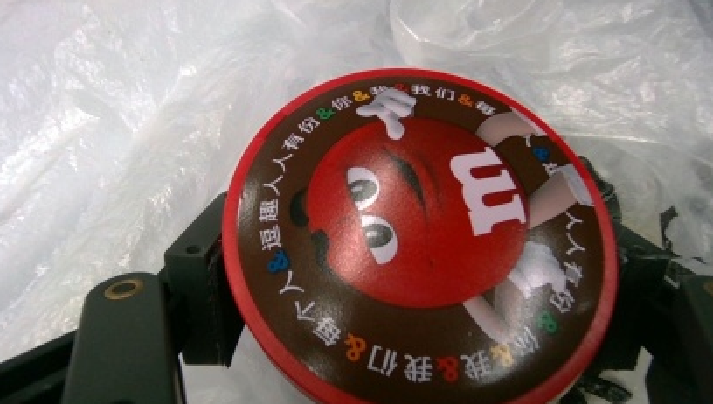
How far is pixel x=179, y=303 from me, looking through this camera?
about 6.7 cm
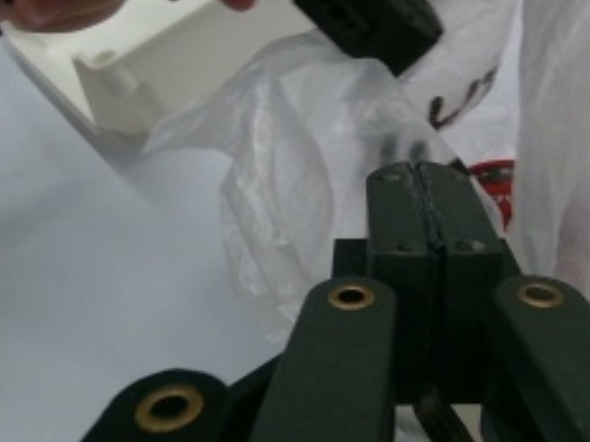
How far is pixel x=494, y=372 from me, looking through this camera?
about 7.4 cm
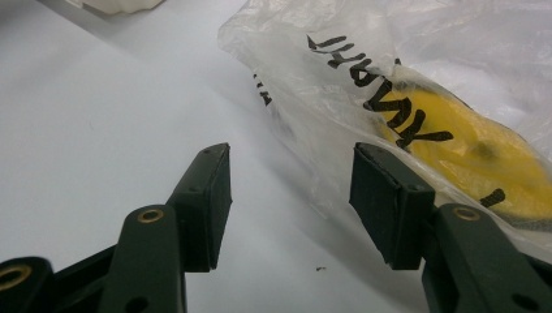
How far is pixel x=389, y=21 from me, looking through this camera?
about 20.0 cm
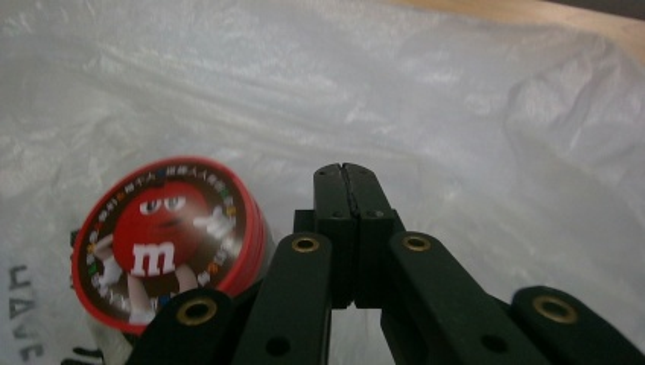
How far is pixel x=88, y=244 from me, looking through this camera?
about 11.3 cm
